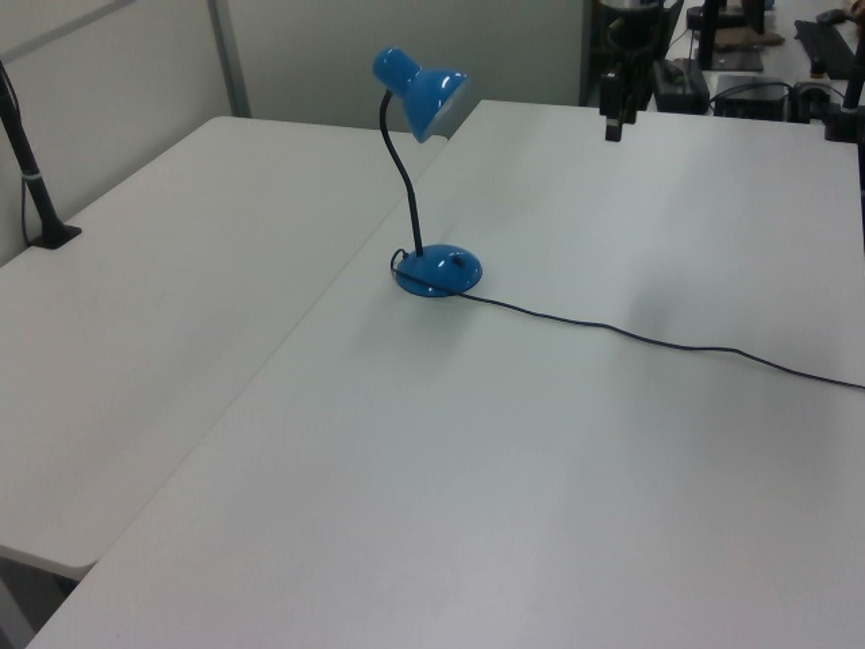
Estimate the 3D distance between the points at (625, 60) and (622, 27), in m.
0.041
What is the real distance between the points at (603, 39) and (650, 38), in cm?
6.0
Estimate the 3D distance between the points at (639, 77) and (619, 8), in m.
0.115
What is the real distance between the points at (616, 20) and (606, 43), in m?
0.035
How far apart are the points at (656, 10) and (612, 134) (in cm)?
16.4
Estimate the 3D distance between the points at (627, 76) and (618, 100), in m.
0.041
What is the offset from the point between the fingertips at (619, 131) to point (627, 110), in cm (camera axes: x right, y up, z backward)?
1.4, 3.3, -0.9
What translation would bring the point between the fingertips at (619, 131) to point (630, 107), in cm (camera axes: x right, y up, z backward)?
1.6, 3.6, -0.5
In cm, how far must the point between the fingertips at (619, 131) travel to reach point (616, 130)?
4.2
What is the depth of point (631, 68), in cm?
108.3
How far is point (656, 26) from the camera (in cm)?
104.9
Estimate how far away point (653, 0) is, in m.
1.004
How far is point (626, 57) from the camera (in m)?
1.062
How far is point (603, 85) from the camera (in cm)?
106.4
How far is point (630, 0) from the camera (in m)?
1.012
